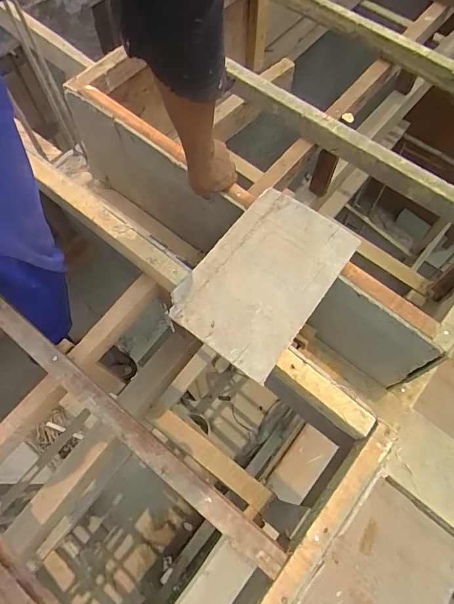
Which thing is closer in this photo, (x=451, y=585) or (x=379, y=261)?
(x=379, y=261)

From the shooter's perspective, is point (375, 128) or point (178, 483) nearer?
point (178, 483)

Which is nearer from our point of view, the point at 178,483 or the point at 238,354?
the point at 178,483

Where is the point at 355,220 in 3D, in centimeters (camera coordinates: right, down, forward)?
(84.0, -53.5, 257.7)

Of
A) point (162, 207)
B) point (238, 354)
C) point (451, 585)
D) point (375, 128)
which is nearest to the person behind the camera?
point (238, 354)

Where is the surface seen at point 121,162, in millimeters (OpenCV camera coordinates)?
(-249, -329, 926)

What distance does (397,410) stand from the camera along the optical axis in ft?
2.800

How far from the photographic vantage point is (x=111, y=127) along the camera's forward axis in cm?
83.5

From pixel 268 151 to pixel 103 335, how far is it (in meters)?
1.475

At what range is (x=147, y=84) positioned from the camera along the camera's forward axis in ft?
3.381

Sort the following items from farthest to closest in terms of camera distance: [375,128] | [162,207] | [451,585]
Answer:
[451,585]
[375,128]
[162,207]

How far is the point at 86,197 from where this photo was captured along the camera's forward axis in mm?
731

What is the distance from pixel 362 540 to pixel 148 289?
1.706 meters

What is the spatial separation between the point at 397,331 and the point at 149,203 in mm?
675

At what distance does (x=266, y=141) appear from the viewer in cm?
184.5

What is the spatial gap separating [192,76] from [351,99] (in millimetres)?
587

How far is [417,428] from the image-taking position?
828 mm

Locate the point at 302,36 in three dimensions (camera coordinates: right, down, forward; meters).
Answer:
(0.271, -0.950, 1.405)

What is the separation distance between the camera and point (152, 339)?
7.116 feet

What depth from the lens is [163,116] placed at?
42.54 inches

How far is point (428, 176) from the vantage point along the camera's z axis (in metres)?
0.754

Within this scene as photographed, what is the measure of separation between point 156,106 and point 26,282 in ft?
2.111

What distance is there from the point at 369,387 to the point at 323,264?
13.53 inches
